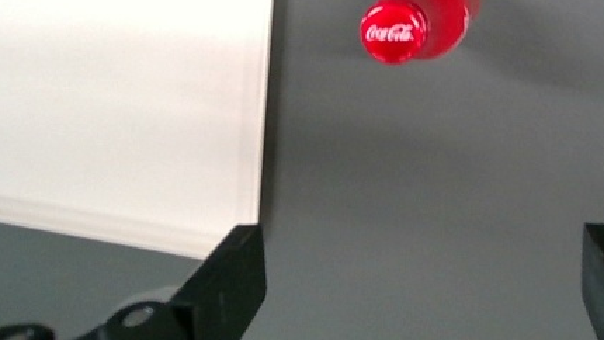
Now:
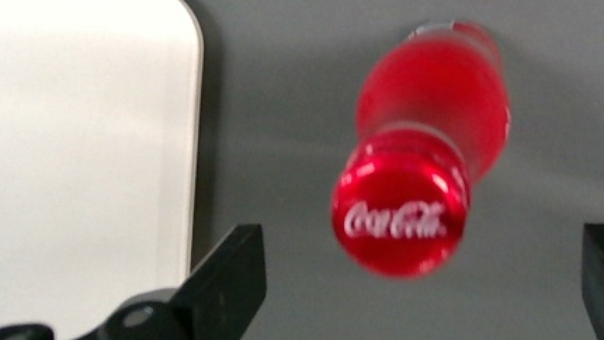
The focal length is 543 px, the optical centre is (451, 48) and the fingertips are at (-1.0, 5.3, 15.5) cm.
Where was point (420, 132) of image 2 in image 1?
out of view
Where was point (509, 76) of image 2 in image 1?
[488, 8]
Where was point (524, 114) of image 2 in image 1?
[499, 35]
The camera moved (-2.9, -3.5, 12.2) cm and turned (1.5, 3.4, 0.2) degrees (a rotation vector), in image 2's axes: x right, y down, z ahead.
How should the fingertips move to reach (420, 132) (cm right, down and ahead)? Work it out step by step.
Same point in image 1: out of view, so can't triangulate
Depth by eye ≈ 12.2 cm
Right of the camera = (x - centre x) × depth / focal length = (420 - 451) × 12.2 / 543 = -0.7 cm
Down from the camera = (y - centre y) × depth / focal length = (132 - 48) × 12.2 / 543 = 1.9 cm
From the fingertips = (right, down, depth) - fingertips = (-0.7, 1.9, 12.2) - (-1.0, 5.3, 15.5) = (0.3, -3.4, -3.3) cm
Is that point where the fingertips would close? no
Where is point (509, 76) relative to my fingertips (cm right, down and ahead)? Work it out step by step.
Same point in image 1: (488, 8)
Lens distortion: small
With the camera's turn undone = (488, 8) rotated by (-1.5, -3.4, -0.2) degrees = (456, 22)
Disparity in y = 22 - 76 = -54 px
Pixels from centre = 22 - 48 = -26 px
Depth = (focal length × move down - pixels from centre × move ahead) / disparity = (543 × (-3.5) - (-26) × 12.2) / (-54) = (-1900.5 - (-317.2)) / (-54) = -1583.3 / (-54) = 29.3 cm
Right of the camera = (x - centre x) × depth / focal length = (509 - 451) × 29.3 / 543 = 3.1 cm
Down from the camera = (y - centre y) × depth / focal length = (76 - 48) × 29.3 / 543 = 1.5 cm
From the fingertips = (right, down, depth) - fingertips = (3.1, 1.5, 29.3) - (-1.0, 5.3, 15.5) = (4.1, -3.8, 13.8) cm
Is that point where the fingertips would close? no
